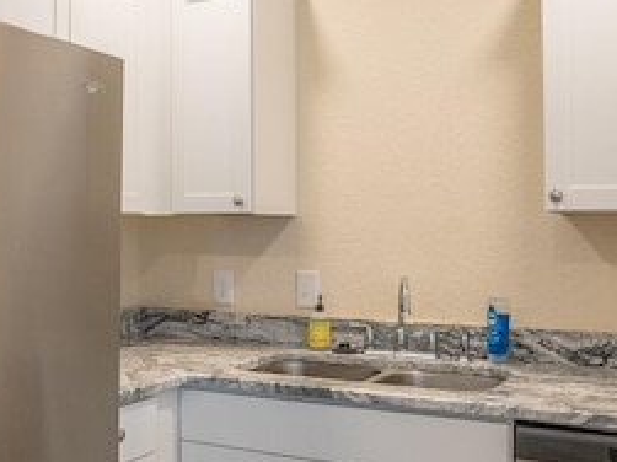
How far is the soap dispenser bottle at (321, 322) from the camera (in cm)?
284.0
